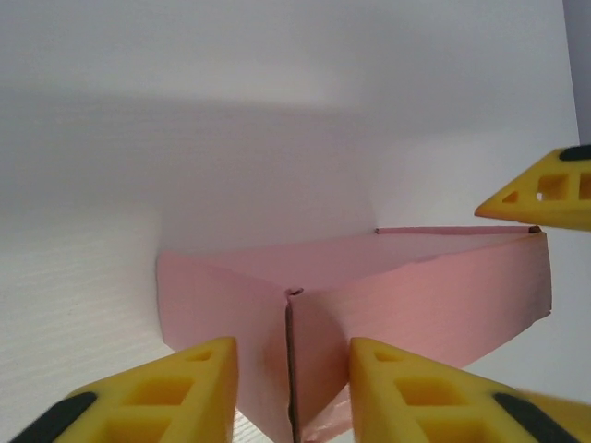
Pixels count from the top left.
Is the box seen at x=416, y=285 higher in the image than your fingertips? Yes.
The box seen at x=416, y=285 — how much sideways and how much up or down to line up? Right by 3.5 cm, then up by 0.6 cm.
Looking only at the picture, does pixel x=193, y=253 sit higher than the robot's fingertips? Yes.
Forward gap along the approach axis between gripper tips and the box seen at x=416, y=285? 2.2 cm.
